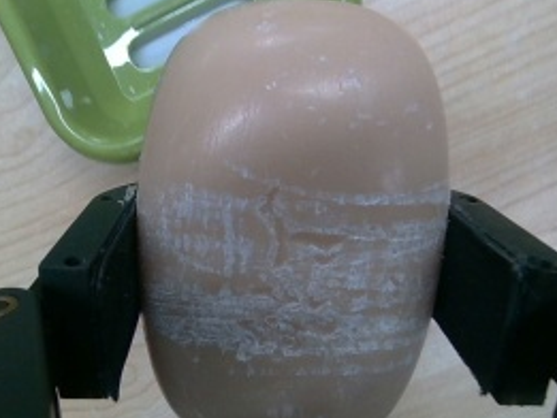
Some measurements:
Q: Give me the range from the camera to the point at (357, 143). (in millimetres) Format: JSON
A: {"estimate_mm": 64}
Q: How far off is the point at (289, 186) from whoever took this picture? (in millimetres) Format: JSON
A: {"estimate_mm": 64}
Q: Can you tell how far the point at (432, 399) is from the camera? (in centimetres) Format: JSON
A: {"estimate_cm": 18.5}
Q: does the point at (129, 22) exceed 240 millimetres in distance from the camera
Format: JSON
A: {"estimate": false}
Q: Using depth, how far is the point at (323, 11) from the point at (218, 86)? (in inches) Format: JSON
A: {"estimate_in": 0.8}
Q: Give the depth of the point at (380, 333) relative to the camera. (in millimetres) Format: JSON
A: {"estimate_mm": 74}
